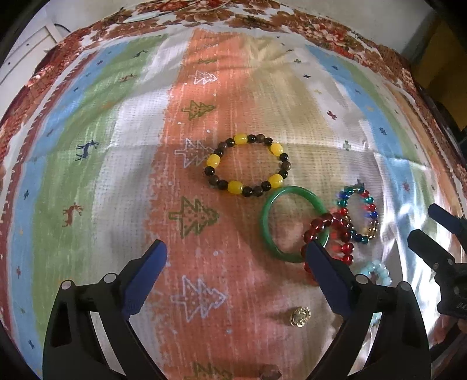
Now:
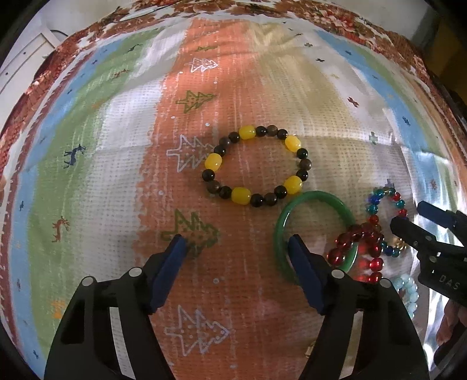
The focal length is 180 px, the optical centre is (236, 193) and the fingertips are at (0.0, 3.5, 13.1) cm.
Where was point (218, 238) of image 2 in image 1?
[217, 219]
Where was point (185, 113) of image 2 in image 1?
[190, 120]
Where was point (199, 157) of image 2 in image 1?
[201, 157]
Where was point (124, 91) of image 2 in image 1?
[135, 95]
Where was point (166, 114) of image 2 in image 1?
[173, 120]
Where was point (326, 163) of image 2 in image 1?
[303, 165]
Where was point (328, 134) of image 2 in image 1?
[306, 142]
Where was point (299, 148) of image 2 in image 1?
[282, 153]
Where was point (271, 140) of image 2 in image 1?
[260, 146]
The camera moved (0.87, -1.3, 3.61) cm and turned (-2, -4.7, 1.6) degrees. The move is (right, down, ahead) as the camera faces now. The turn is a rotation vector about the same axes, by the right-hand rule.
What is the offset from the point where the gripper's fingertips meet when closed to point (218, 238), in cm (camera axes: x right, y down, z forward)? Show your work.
Same point in image 1: (217, 219)
Lens distortion: small
With the camera's turn undone = (217, 219) rotated by (2, 4.7, -1.6) degrees = (233, 213)
Disparity in y = 213 - 238 = -25 px
Pixels from centre = 213 - 193 = 20 px
Depth = (focal length * move down - pixels from centre * move ahead) / disparity = (180 * (-1.3) - 20 * 3.61) / (-25) = (-234 - 72.2) / (-25) = -306.2 / (-25) = 12.2 cm
Right of the camera: about -1.3 cm
Down from the camera: about 3.2 cm
Offset = (right, down, depth) - fingertips = (-1.3, 3.2, 12.2) - (0.0, 3.5, 13.1) = (-1.3, -0.3, -0.9) cm
Between the fingers? yes
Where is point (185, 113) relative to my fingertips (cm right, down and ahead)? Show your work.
Same point in image 1: (190, 120)
Lens distortion: significant, but it mostly cancels in the depth
With the camera's turn undone = (190, 120) rotated by (2, 4.7, -1.6) degrees = (203, 115)
Disparity in x = 203 - 185 = 18 px
Pixels from centre = 203 - 236 = -33 px
Depth = (focal length * move right - pixels from centre * move ahead) / disparity = (180 * 0.87 - (-33) * 3.61) / 18 = (156.6 - (-119.13)) / 18 = 275.73 / 18 = 15.3 cm
Right of the camera: about -4.8 cm
Down from the camera: about -7.5 cm
Offset = (right, down, depth) - fingertips = (-4.8, -7.5, 15.3) - (0.0, 3.5, 13.1) = (-4.8, -11.0, 2.2) cm
Between the fingers? no
